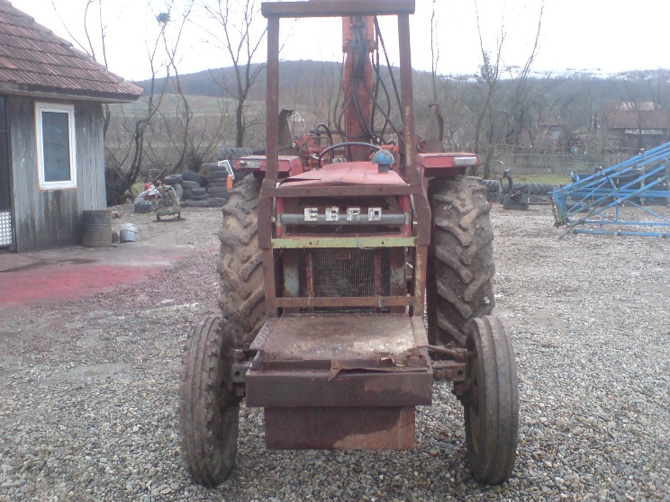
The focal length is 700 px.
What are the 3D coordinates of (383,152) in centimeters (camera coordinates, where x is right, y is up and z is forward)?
(30, 61, 428)

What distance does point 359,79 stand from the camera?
19.8 feet

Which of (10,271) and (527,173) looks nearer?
(10,271)

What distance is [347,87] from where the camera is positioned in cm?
612

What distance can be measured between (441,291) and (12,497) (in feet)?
8.94

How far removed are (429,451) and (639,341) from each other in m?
3.22

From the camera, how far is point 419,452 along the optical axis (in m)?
3.97

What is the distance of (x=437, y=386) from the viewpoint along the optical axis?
5.04 meters

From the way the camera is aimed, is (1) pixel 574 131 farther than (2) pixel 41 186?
Yes

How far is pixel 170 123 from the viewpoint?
26.7 meters

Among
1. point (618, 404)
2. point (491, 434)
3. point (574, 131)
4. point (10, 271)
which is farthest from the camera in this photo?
point (574, 131)

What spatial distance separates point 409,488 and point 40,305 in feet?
18.7

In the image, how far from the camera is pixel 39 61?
1150 centimetres

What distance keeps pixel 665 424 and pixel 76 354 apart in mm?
4609

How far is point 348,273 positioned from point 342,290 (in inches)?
4.4

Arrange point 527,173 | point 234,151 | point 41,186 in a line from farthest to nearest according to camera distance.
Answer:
point 527,173
point 234,151
point 41,186

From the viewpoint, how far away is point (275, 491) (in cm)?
359

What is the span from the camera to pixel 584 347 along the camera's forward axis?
19.9 ft

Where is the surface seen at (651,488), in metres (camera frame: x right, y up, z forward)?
(1.62, -1.21, 3.56)

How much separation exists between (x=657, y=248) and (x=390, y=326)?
9.40 meters

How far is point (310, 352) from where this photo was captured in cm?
351

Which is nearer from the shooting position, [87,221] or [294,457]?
[294,457]

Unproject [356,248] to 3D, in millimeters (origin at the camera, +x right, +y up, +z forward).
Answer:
(129, 14, 4241)
